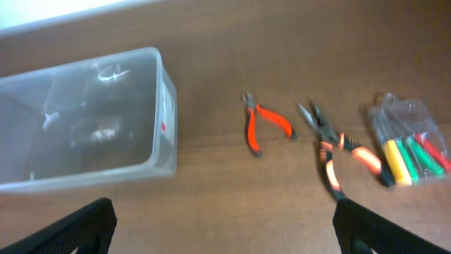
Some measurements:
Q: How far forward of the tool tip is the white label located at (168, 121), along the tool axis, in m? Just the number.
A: 0.243
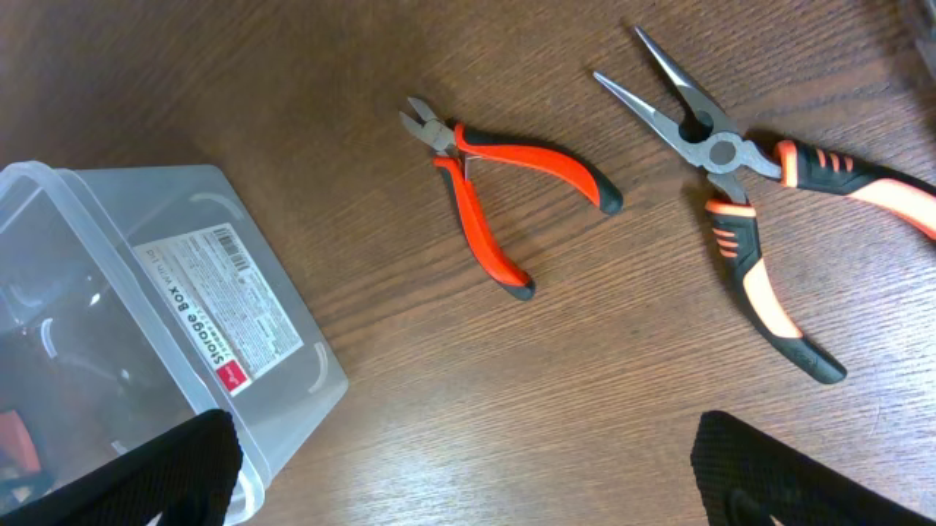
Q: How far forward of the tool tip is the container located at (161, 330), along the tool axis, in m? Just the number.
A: 0.103
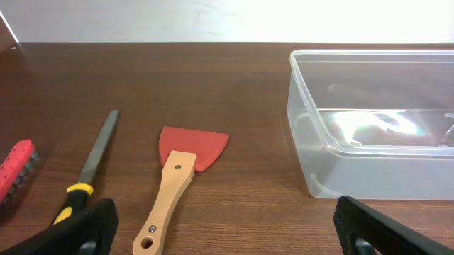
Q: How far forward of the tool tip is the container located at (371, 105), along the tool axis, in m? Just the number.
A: 0.267
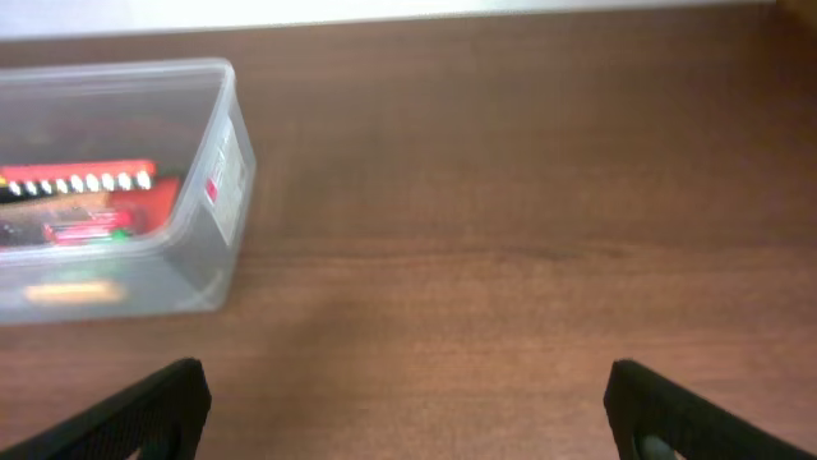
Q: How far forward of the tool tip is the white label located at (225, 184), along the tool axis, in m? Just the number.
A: 0.219
